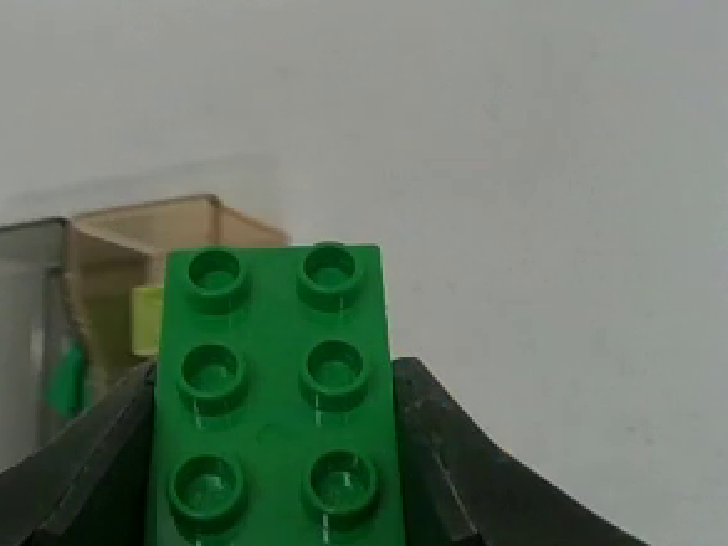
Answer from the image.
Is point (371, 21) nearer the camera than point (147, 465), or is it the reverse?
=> point (147, 465)
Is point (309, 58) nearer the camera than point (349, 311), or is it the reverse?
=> point (349, 311)
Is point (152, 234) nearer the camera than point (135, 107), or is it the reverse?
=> point (152, 234)
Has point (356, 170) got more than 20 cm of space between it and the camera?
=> yep
